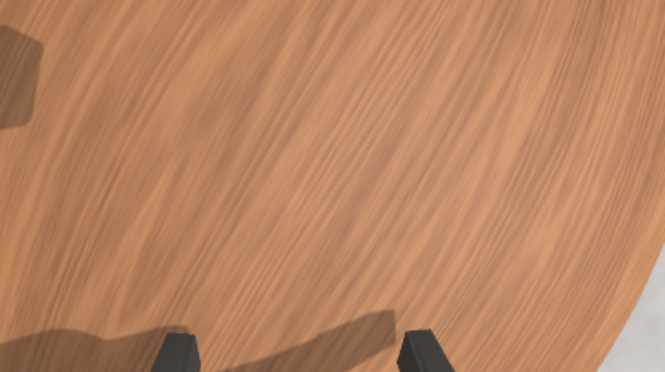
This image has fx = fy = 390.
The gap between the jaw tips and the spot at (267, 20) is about 5.1 inches.
